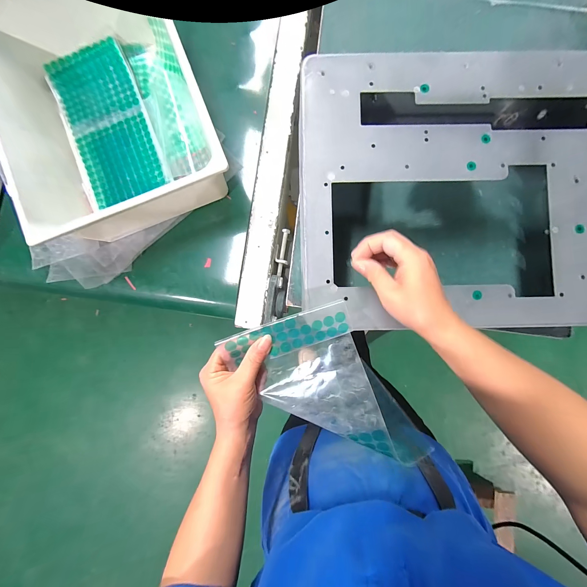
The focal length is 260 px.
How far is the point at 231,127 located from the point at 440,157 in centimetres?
34.3

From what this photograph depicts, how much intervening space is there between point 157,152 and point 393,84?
368mm

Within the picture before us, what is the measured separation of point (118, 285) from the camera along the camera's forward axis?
44.6cm

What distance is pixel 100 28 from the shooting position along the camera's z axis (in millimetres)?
425

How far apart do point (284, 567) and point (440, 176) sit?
43.5cm

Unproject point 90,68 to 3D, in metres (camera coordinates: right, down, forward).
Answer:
(-0.348, -0.385, 0.441)

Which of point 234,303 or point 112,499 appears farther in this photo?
point 112,499

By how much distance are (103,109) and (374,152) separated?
0.469 m

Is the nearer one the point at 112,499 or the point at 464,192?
the point at 464,192

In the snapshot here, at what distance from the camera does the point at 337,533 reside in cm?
22.6

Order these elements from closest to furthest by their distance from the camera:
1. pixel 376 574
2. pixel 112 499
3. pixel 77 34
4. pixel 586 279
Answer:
1. pixel 376 574
2. pixel 586 279
3. pixel 77 34
4. pixel 112 499

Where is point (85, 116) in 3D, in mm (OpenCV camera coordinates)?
(-362, -309, 448)

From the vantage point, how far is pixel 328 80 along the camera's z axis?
0.323 meters

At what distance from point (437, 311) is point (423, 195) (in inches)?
12.06

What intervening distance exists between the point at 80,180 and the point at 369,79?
19.08 inches

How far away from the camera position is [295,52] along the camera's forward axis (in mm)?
454

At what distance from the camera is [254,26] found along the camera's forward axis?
44.8cm

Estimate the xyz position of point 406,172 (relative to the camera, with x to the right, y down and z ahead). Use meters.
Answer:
(0.140, -0.150, 0.318)

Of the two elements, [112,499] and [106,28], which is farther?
[112,499]

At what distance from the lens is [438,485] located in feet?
1.077

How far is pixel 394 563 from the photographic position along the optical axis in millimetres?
188

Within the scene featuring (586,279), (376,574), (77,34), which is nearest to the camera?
(376,574)

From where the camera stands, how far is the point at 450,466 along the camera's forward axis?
383mm
